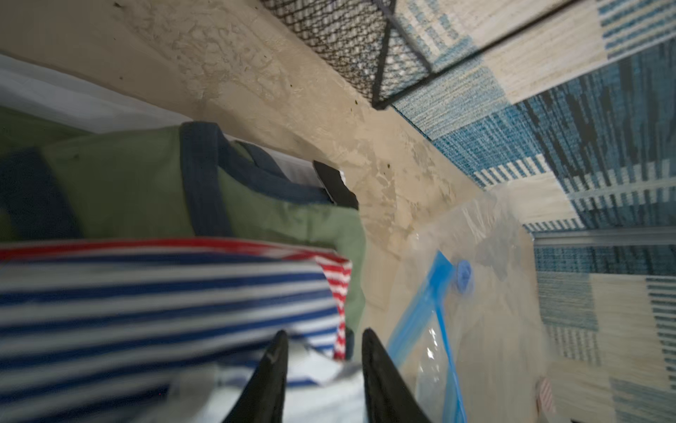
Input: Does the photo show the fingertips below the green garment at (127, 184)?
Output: Yes.
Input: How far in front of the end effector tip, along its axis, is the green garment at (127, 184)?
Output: 43 millimeters from the fingertips.
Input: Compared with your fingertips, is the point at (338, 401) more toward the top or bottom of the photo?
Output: The point at (338, 401) is closer to the bottom edge than the fingertips.
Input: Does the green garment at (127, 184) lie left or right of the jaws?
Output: Left, as far as I can tell.
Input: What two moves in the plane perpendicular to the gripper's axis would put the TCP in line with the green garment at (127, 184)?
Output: It's 95 millimeters to the left and 45 millimeters up.
